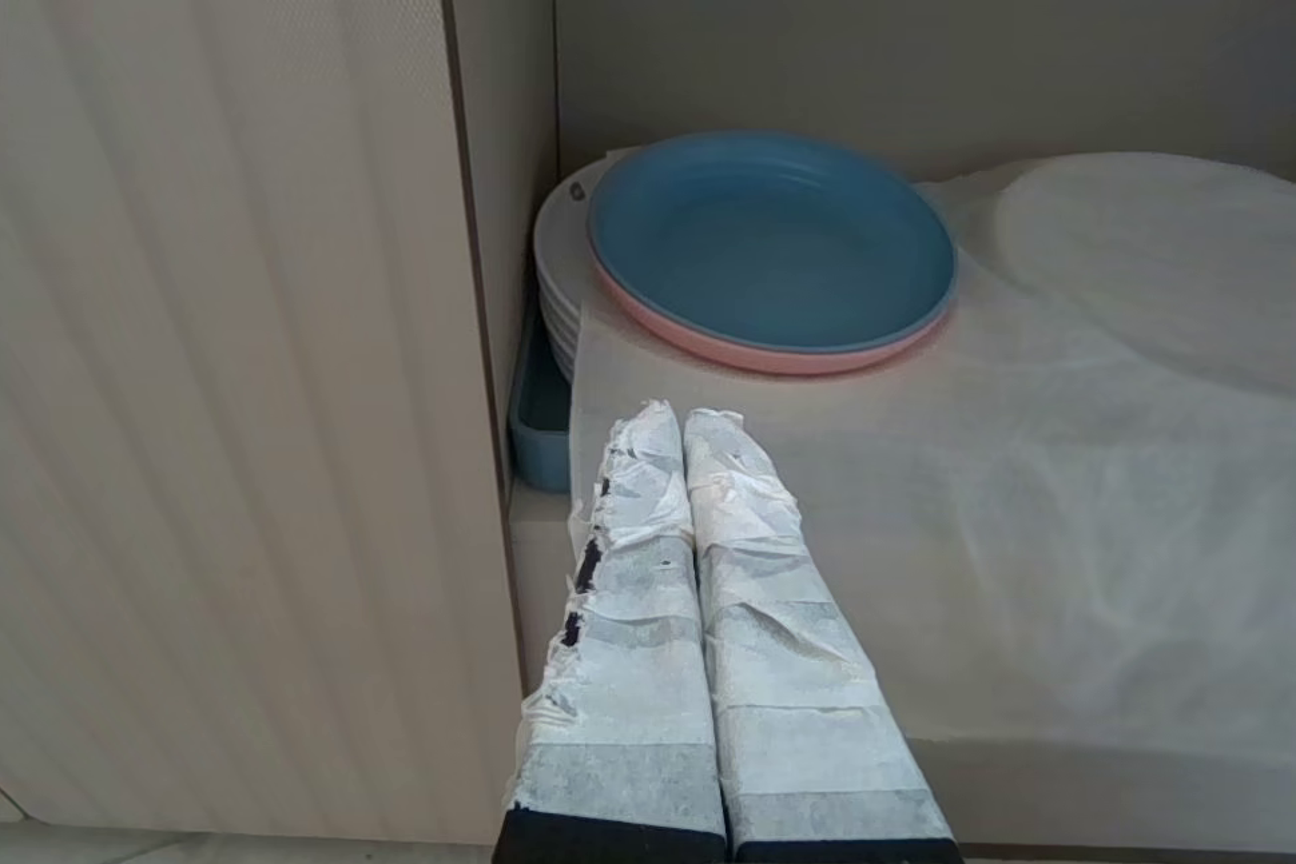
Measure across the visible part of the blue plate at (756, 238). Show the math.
Actual size ~ 18.8 cm
Edge pixels: (591, 215), (956, 267)
Size in pixels = sqrt((956 - 591)**2 + (267 - 215)**2) = 369 px
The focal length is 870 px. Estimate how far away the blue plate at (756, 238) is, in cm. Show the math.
Depth = focal length * actual size / size in pixels = 870 * 18.8 / 369 = 44.3 cm
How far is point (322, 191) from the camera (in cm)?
28.2
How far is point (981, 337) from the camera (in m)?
0.434
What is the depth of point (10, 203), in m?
0.290
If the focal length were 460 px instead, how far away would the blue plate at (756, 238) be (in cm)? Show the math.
Depth = focal length * actual size / size in pixels = 460 * 18.8 / 369 = 23.4 cm
